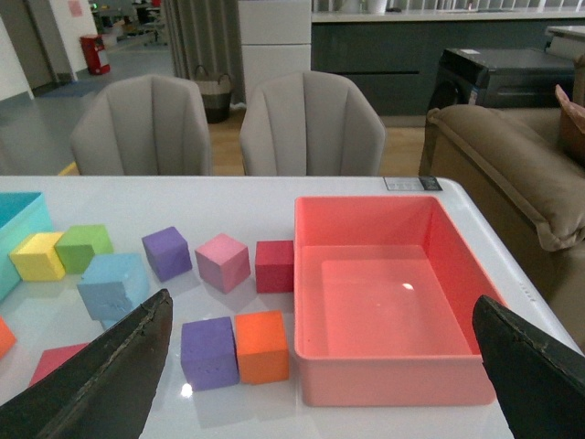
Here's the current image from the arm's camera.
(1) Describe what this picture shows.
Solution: A white table holds scattered colorful blocks and an empty reddish-pink bin, with grey chairs behind it and dark gripper fingers at the bottom edges.
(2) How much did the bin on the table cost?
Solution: Can't tell from the photo.
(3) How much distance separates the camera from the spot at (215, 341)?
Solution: About 42.8 cm from the camera.
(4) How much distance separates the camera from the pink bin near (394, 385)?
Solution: Estimated at 39.1 cm.
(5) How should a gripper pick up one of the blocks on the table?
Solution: Close gently on two opposite sides of the block and lift it straight up without bumping its neighbors.
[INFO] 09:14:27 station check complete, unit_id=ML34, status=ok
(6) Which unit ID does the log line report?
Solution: The log line reports unit ID ML34.
